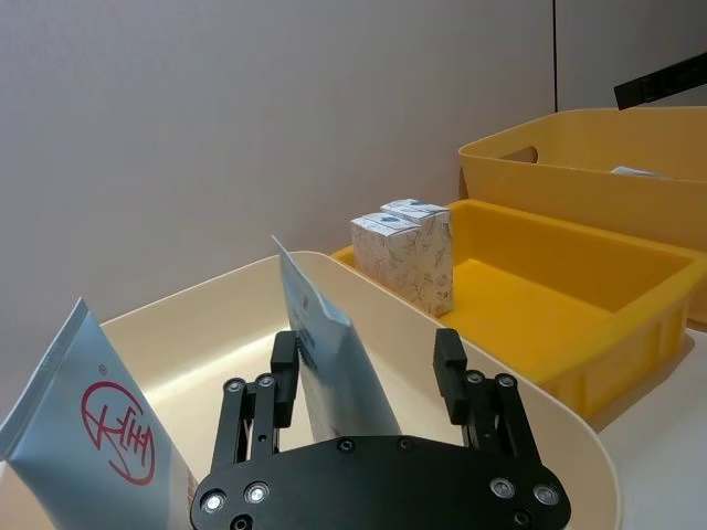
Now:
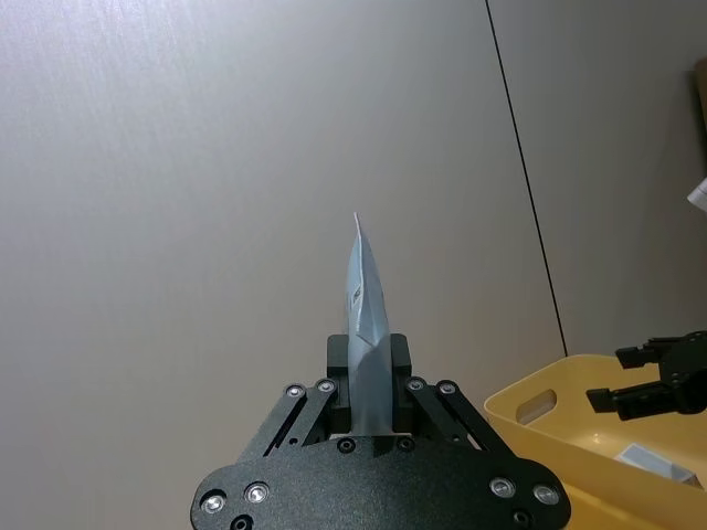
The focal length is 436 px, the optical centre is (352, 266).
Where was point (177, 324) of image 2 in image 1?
out of view
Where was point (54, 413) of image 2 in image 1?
out of view
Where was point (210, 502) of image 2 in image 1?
on the gripper
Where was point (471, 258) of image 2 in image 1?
out of view
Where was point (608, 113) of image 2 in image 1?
out of view
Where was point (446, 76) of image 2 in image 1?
out of view
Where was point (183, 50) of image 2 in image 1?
out of view
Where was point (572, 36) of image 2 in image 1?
out of view
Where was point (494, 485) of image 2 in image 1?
on the gripper
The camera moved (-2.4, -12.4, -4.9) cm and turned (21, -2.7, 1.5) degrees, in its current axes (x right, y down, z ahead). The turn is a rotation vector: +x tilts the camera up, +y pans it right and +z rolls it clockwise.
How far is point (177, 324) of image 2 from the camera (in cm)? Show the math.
In image 1: out of view, so can't triangulate
Depth ≈ 40.0 cm
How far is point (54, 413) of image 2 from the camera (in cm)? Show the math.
In image 1: out of view, so can't triangulate
Depth ≈ 35.6 cm
